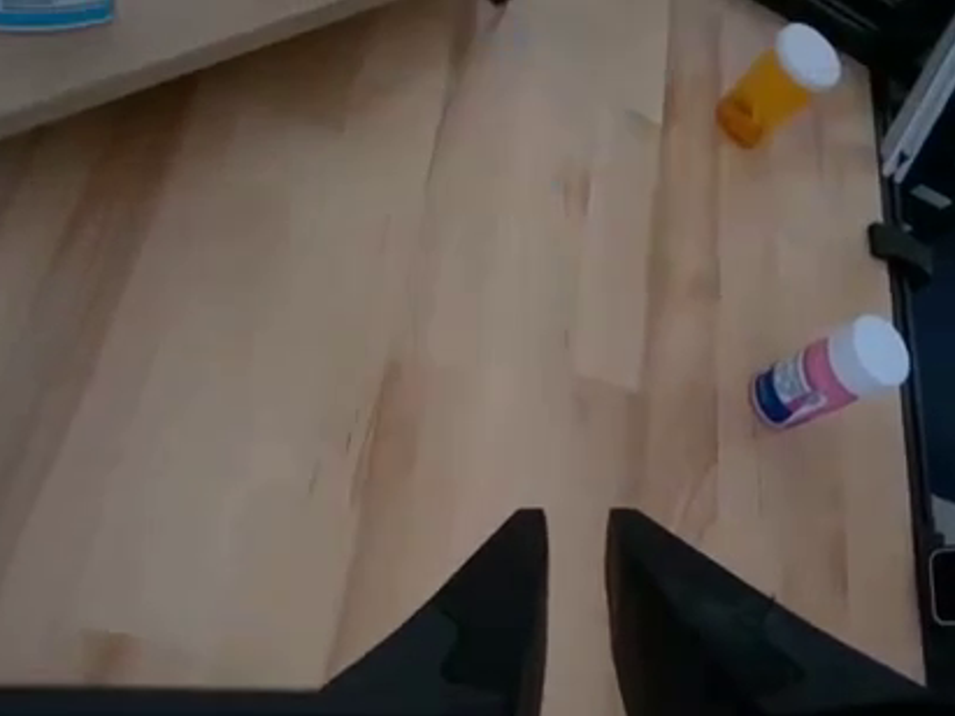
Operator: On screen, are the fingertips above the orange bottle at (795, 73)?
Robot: No.
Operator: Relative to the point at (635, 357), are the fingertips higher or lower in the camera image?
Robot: Lower.
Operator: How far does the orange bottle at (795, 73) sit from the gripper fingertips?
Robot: 43.7 centimetres.
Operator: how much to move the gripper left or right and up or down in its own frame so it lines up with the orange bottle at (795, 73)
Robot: Right: 15.4 centimetres; up: 9.8 centimetres.
